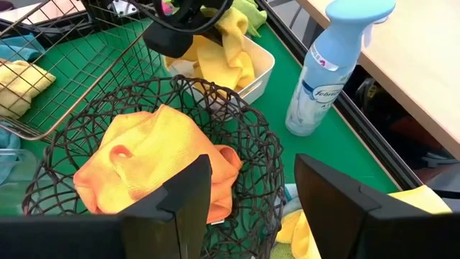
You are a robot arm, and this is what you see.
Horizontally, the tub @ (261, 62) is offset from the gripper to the right.
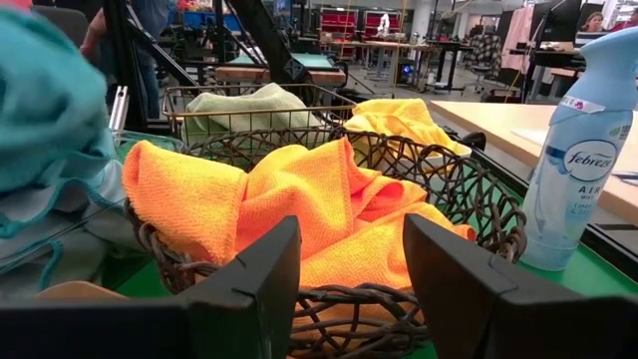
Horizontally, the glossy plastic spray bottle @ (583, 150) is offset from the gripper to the right.
